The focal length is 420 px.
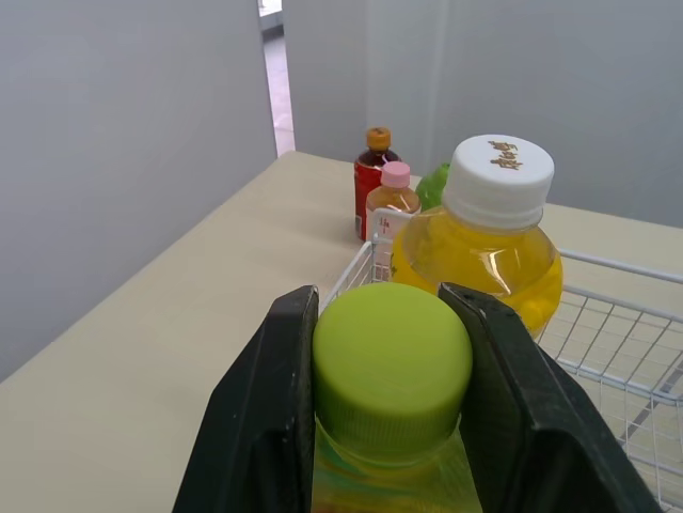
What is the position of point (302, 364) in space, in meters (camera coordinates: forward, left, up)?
(0.066, 0.006, -0.017)

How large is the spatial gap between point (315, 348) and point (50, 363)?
1.658 ft

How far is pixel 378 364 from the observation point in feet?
0.239

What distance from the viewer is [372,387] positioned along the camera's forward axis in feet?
0.231

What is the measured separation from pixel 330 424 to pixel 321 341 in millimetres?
15

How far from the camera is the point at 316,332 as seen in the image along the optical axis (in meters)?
0.079

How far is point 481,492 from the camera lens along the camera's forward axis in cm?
7.1

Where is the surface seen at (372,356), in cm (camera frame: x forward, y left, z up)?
(7.4, -0.5, -1.7)

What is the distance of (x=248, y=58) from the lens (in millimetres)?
735

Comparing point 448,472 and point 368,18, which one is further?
point 368,18

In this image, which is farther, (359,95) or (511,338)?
(359,95)

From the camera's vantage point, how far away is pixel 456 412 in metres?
0.075

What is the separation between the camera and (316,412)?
0.258 ft

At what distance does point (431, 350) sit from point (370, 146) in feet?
1.516

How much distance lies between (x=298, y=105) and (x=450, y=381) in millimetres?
925

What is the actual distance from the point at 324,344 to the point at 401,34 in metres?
0.913

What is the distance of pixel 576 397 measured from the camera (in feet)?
0.199

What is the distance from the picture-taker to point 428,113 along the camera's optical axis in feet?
3.096

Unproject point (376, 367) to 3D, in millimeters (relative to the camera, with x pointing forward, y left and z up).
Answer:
(73, -6, -19)

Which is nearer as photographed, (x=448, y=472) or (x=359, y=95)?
(x=448, y=472)

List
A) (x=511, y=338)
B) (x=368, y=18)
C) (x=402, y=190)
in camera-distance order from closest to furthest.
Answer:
1. (x=511, y=338)
2. (x=402, y=190)
3. (x=368, y=18)

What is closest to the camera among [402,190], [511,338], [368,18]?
[511,338]
